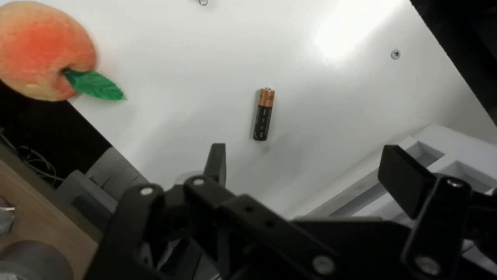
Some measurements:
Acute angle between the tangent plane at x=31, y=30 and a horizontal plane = 36°
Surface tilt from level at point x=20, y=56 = 14°
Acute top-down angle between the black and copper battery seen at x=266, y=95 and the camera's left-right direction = 82°
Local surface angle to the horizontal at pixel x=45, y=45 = 42°
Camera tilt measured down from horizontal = 74°
